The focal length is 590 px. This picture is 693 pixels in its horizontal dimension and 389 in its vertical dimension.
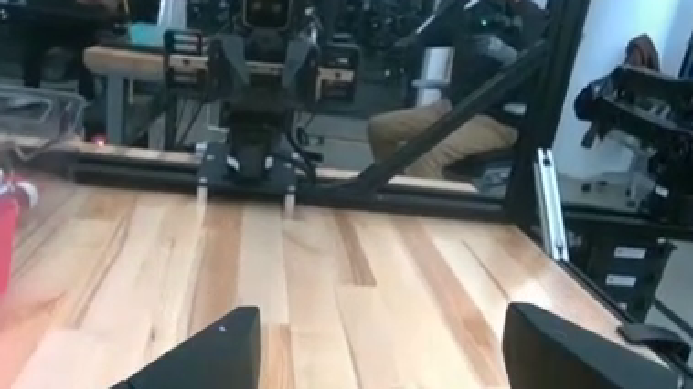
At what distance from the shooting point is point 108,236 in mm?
589

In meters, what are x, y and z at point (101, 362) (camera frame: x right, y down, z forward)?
(-0.167, 0.114, 0.392)

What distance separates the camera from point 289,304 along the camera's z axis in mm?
511

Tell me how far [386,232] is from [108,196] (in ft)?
1.10

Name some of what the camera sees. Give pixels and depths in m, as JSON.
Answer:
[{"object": "table", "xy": [315, 331], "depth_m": 0.473}]

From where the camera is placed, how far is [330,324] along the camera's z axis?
1.605 ft

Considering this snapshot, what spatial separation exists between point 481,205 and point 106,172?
493 millimetres

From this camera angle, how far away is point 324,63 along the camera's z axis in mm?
577

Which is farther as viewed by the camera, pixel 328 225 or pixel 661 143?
pixel 661 143

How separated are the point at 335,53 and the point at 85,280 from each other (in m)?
0.31

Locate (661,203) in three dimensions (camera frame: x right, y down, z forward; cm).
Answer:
(45.9, 1.4, 86.9)

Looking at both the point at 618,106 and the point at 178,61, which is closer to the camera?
the point at 178,61

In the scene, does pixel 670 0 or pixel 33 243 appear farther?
pixel 670 0

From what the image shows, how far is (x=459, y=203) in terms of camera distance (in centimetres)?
81.4

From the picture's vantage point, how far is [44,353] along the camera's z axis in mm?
391

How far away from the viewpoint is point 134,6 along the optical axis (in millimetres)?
3471

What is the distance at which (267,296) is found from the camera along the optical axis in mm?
516

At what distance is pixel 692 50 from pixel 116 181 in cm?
451.0
